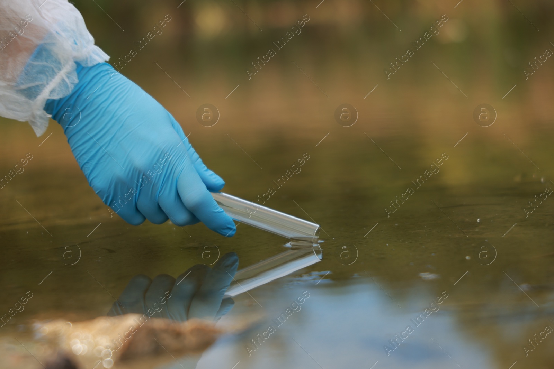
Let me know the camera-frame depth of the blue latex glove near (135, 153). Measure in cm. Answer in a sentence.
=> Relative to the camera, the blue latex glove near (135, 153) sits at a depth of 59.1 centimetres.
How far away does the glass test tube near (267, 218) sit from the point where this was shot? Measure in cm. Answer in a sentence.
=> The distance between the lens and the glass test tube near (267, 218) is 61.7 centimetres.
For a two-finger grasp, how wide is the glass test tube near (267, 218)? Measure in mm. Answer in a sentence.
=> To fit around the glass test tube near (267, 218), the fingers should spread 18 millimetres.
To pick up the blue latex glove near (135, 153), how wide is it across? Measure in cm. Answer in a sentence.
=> To fit around the blue latex glove near (135, 153), the fingers should spread 8.2 centimetres.
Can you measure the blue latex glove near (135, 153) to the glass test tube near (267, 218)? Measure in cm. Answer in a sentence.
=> From the blue latex glove near (135, 153) to the glass test tube near (267, 218) it is 11.5 centimetres.
